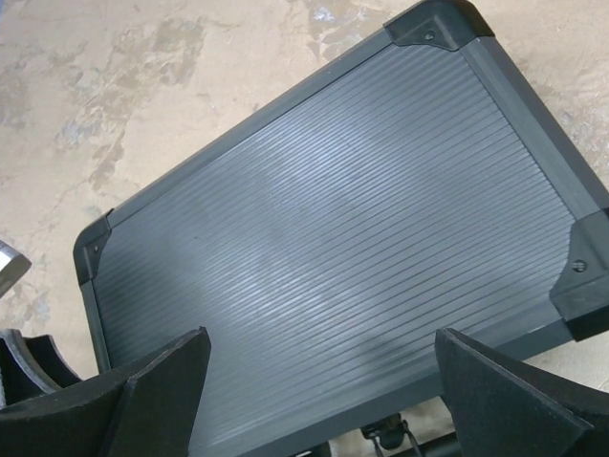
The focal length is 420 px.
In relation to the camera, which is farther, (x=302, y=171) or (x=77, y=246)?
(x=77, y=246)

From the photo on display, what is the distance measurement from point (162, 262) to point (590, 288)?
252mm

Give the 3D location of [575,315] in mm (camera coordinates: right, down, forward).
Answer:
(123, 39, 179)

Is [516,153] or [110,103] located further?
[110,103]

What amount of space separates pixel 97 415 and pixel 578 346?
0.285m

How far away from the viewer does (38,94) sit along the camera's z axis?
0.562 meters

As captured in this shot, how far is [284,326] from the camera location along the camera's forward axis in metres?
0.241

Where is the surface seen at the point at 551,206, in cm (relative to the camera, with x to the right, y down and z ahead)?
(11.9, -1.1, 19.3)

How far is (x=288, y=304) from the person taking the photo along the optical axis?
0.796ft

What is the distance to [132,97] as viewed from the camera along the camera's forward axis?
1.585 ft

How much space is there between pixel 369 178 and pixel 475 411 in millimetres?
151

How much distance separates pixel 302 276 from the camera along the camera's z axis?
242 millimetres

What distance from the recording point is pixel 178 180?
0.297 meters

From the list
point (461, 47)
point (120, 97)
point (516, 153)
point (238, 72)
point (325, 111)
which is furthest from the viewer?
point (120, 97)

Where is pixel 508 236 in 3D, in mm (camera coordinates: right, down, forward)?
(101, 4, 199)

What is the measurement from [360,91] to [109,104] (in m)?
0.367

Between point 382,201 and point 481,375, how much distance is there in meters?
0.138

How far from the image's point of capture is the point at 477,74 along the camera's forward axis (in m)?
0.220

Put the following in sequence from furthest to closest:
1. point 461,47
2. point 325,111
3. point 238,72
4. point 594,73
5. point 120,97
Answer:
1. point 120,97
2. point 238,72
3. point 594,73
4. point 325,111
5. point 461,47

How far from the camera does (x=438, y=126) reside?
224 mm

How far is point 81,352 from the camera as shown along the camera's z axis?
44.1 cm

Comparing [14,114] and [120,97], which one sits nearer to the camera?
[120,97]

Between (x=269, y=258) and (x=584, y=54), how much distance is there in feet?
0.889
